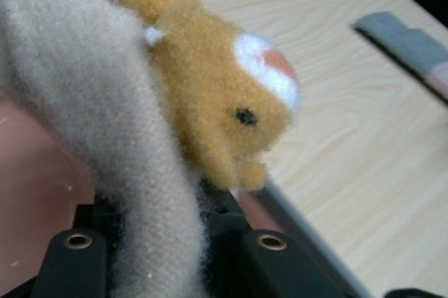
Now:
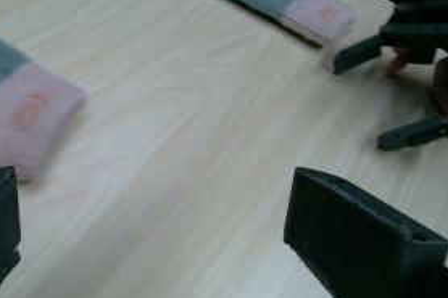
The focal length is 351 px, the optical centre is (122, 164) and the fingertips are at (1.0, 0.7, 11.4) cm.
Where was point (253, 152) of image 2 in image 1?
[397, 171]
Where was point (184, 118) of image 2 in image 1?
[346, 130]
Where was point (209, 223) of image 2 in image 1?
[364, 211]
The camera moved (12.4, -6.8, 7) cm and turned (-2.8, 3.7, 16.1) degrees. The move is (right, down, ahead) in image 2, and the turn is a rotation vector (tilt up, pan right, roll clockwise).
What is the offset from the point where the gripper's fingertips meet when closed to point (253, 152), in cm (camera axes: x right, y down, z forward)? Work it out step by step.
In image 1: (397, 171)
Lens distortion: small
With the camera's turn undone = (397, 171) rotated by (2.8, -3.7, -16.1) degrees = (353, 84)
Parallax in x = 353 − 253 = 100 px
Pixels from centre = 353 − 122 = 231 px
Depth = (focal length × move right − pixels from centre × move ahead) / parallax = (351 × 12.4 − 231 × 7) / 100 = (4352.4 − 1617) / 100 = 2735.4 / 100 = 27.4 cm
Right of the camera = (x − centre x) × depth / focal length = (253 − 122) × 27.4 / 351 = 10.2 cm
Down from the camera = (y − centre y) × depth / focal length = (152 − 164) × 27.4 / 351 = -0.9 cm
From the fingertips = (right, down, depth) − fingertips = (10.2, -0.9, 27.4) − (1.0, 0.7, 11.4) = (9.2, -1.6, 16.0) cm
Between the fingers? no
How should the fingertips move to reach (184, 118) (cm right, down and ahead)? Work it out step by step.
In image 1: (346, 130)
Lens distortion: small
With the camera's turn undone = (346, 130) rotated by (2.8, -3.7, -16.1) degrees = (298, 58)
Parallax in x = 298 − 184 = 114 px
Pixels from centre = 298 − 122 = 176 px
Depth = (focal length × move right − pixels from centre × move ahead) / parallax = (351 × 12.4 − 176 × 7) / 114 = (4352.4 − 1232) / 114 = 3120.4 / 114 = 27.4 cm
Right of the camera = (x − centre x) × depth / focal length = (184 − 122) × 27.4 / 351 = 4.8 cm
Down from the camera = (y − centre y) × depth / focal length = (118 − 164) × 27.4 / 351 = -3.6 cm
From the fingertips = (right, down, depth) − fingertips = (4.8, -3.6, 27.4) − (1.0, 0.7, 11.4) = (3.8, -4.3, 16.0) cm
Between the fingers? no
